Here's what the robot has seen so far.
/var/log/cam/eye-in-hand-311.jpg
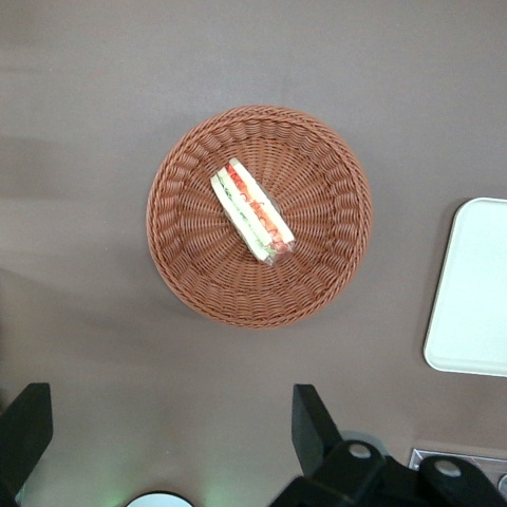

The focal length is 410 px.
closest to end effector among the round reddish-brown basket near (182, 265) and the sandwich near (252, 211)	The sandwich
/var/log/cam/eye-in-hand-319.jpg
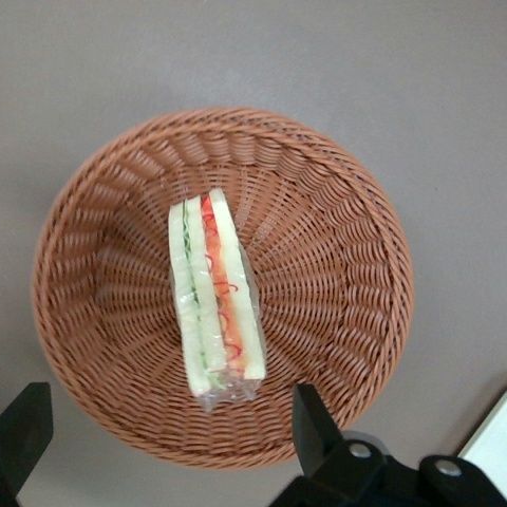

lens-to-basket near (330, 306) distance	355 mm
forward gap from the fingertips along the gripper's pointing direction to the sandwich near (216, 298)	109 mm
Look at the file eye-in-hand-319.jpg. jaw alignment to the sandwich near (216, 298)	Right 20 mm, up 9 mm
